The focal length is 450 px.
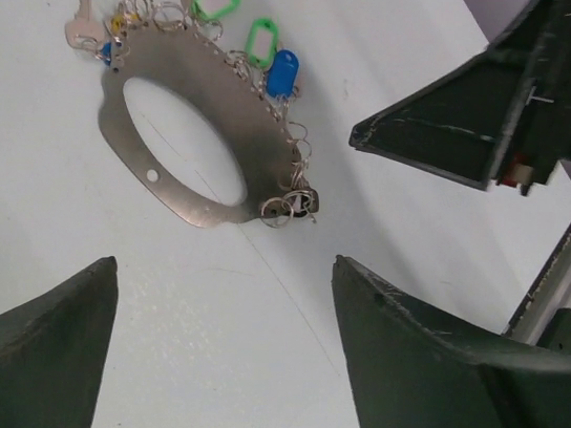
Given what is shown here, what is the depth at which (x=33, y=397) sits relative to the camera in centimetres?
8.0

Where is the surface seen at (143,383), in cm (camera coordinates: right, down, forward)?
(-8.4, 10.0, 25.7)

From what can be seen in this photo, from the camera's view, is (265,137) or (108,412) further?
(265,137)

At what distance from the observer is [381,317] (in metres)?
0.106

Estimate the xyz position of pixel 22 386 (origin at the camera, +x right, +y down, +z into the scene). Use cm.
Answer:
(-4.7, 3.1, 7.6)

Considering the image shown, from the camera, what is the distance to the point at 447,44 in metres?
0.523

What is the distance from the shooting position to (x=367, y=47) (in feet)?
1.461

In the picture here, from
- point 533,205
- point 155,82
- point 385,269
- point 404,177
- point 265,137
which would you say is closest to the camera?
point 155,82

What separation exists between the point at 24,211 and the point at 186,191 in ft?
0.335

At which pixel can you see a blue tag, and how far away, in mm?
[282, 70], 369 mm

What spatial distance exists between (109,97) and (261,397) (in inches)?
8.77

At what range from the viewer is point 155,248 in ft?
0.921

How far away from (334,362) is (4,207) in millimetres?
246

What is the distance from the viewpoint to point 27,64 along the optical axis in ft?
0.852

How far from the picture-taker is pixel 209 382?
0.281m

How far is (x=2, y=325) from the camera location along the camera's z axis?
0.083 m

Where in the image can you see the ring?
(186, 199)

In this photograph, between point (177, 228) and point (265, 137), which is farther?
point (265, 137)

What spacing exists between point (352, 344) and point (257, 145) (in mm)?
235
